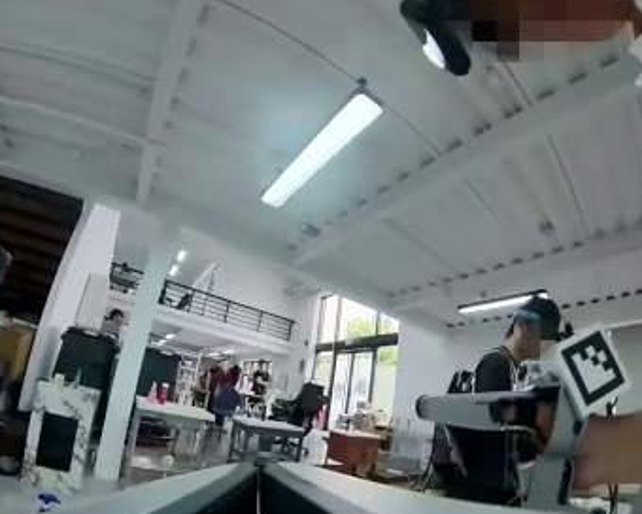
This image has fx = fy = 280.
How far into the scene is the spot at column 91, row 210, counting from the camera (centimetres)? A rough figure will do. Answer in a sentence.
In this image, the depth of the spot at column 91, row 210 is roughly 249 centimetres.
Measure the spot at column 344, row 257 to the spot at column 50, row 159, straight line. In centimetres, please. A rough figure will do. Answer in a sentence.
The spot at column 50, row 159 lies at a distance from the spot at column 344, row 257 of about 354 centimetres.
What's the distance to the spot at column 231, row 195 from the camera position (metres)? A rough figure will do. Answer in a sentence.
Along the camera's viewing axis, the spot at column 231, row 195 is 2.84 metres out.
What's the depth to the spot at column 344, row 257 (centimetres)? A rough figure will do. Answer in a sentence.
From where the picture was taken, the spot at column 344, row 257 is about 374 centimetres away.
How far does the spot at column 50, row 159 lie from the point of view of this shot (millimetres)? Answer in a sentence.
Along the camera's viewing axis, the spot at column 50, row 159 is 2119 millimetres out.
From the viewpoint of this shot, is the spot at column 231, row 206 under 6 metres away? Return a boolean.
true
